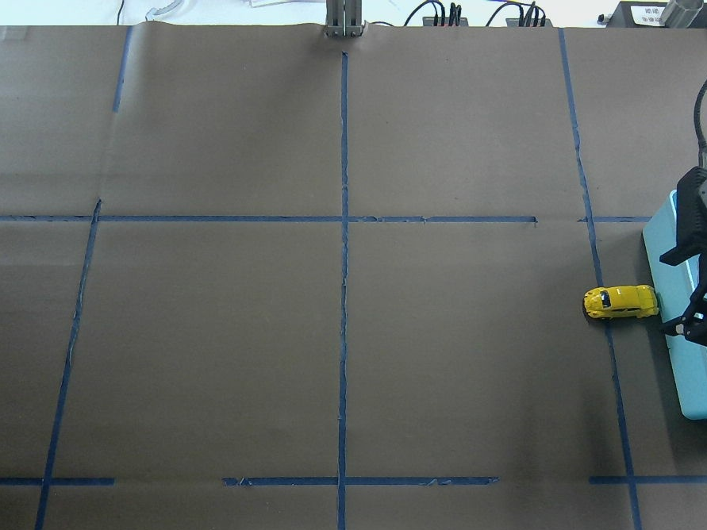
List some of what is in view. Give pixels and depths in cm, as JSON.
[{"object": "yellow beetle toy car", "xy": [609, 301], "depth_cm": 81.1}, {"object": "aluminium frame post", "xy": [343, 17], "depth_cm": 99.3}]
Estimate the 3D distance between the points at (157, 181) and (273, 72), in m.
0.287
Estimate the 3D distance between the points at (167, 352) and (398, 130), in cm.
53.0
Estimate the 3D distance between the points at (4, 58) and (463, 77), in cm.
83.2
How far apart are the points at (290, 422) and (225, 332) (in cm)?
16.6
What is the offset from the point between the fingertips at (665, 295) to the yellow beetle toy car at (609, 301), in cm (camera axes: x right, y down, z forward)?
0.8, 1.2, 16.2
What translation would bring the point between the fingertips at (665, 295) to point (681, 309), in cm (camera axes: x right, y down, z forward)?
9.6, 2.1, 13.3
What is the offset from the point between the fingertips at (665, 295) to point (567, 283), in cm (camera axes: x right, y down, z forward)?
-3.3, -1.5, 21.3
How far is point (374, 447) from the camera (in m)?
0.775
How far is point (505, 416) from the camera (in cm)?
79.0
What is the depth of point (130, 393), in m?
0.796
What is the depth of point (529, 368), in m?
0.817
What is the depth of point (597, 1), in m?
1.205
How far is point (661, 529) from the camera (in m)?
0.739
